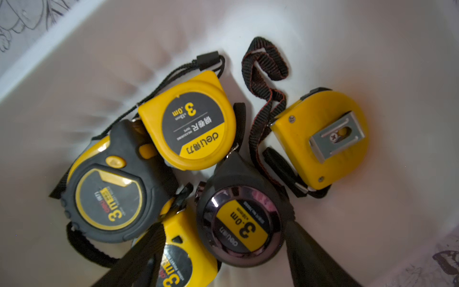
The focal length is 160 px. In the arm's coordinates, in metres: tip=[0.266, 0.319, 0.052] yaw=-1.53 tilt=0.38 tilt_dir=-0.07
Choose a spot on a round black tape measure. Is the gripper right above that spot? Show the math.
Round black tape measure: pixel (242, 223)
Where the gripper would land: (226, 224)
Error right in the picture ~ 0.010 m
Error up in the picture ~ 0.001 m
Picture right, in the arm's axes = (cos(yaw), sin(yaw)) = (cos(-1.53), sin(-1.53)) = (0.041, -0.999)
Picture up, in the arm's axes = (-sin(yaw), cos(yaw)) = (0.999, 0.041)
Move = error right * picture right + error up * picture up = 0.010 * (0.041, -0.999) + 0.001 * (0.999, 0.041) = (0.001, -0.010) m
Goal = tip + move = (0.266, 0.319) + (0.001, -0.010) = (0.267, 0.309) m
Length of the move = sqrt(0.001**2 + (-0.010)**2) = 0.010 m
Lined up (within 0.02 m)? 0.010 < 0.02, so yes
